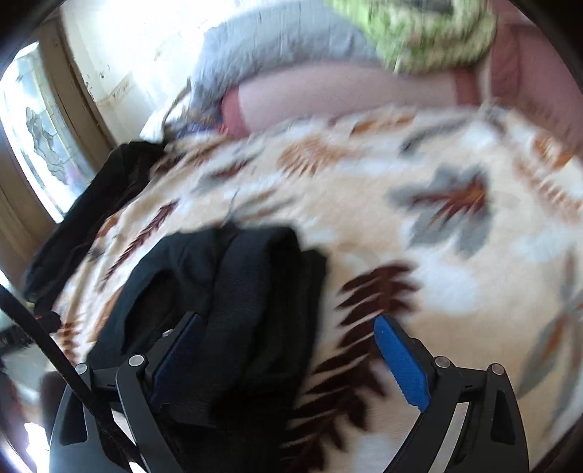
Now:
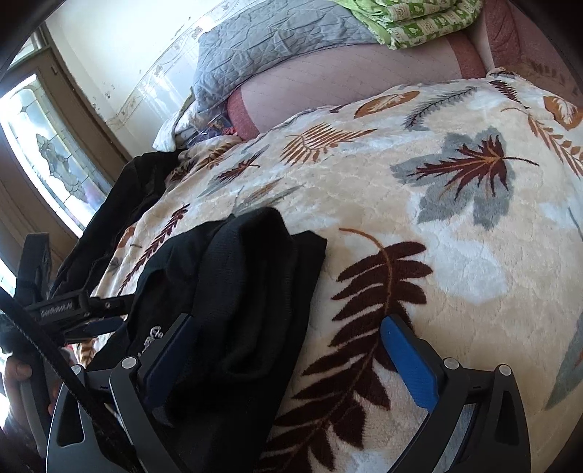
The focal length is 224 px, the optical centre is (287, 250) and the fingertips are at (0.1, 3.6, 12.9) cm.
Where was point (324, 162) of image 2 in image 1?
[322, 176]
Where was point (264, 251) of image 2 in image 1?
[283, 263]
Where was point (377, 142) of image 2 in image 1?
[373, 163]
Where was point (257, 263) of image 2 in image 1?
[277, 274]
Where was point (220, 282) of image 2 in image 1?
[244, 290]
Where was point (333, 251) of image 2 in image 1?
[334, 266]
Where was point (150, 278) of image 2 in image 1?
[155, 278]
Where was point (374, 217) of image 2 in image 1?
[371, 237]
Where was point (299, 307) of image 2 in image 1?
[310, 315]
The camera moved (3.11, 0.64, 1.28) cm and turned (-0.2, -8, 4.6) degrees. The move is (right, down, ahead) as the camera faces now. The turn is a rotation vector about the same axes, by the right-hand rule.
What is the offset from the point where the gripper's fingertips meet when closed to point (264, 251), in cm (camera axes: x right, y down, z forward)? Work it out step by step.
Match in image 1: (283, 263)
Lens distortion: small
Without the rotation = (283, 263) rotated by (0.2, 8, -4.6) degrees = (315, 261)
Disparity in x = 315 - 264 = 51 px
Pixels from centre = 315 - 287 = 28 px
Depth = (focal length * move right - pixels from centre * move ahead) / disparity = (224 * 3.11 - 28 * 1.28) / 51 = (696.64 - 35.84) / 51 = 660.8 / 51 = 13.0 cm
Right of the camera = (x - centre x) * depth / focal length = (264 - 287) * 13.0 / 224 = -1.3 cm
Down from the camera = (y - centre y) * depth / focal length = (251 - 250) * 13.0 / 224 = 0.1 cm
From the fingertips = (right, down, depth) - fingertips = (-1.3, 0.1, 13.0) - (0.1, 3.6, 12.9) = (-1.4, -3.5, 0.1) cm
If I closed now, would that point be between the fingertips? no
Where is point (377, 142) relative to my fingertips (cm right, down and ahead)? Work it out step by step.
Match in image 1: (373, 163)
Lens distortion: too large to triangulate
Depth: about 23.4 cm
Right of the camera: about 10.9 cm
Down from the camera: about -13.2 cm
From the fingertips = (right, down, depth) - fingertips = (10.9, -13.2, 23.4) - (0.1, 3.6, 12.9) = (10.8, -16.8, 10.5) cm
If I closed now, would that point be between the fingertips? no
